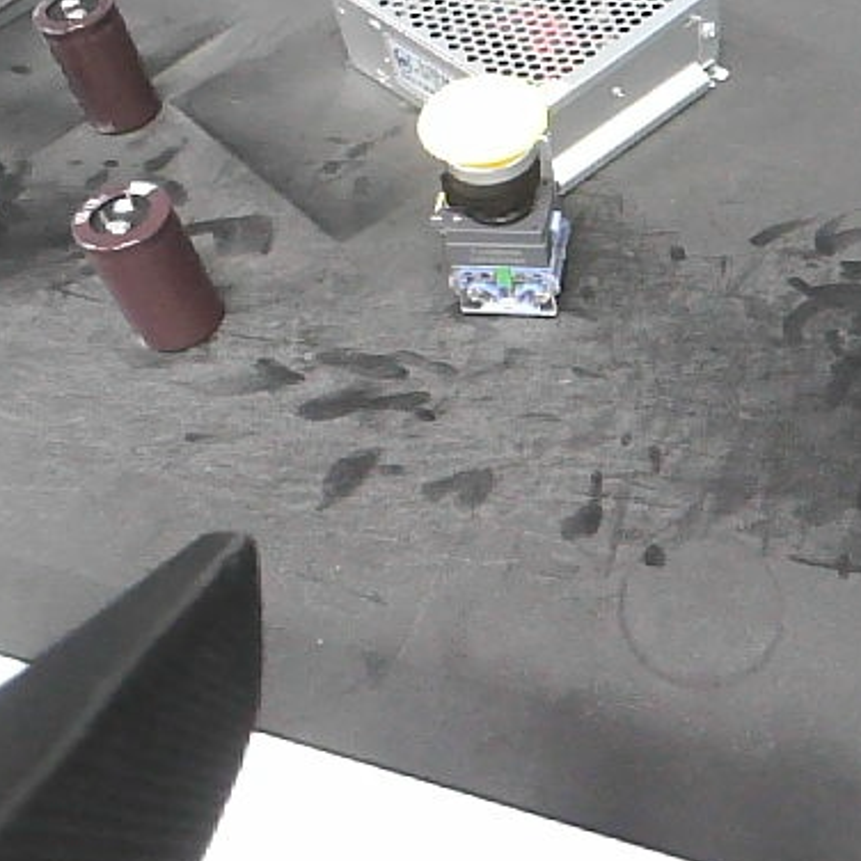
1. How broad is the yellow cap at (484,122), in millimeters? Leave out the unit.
38
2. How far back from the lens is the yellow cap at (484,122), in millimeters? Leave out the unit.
332
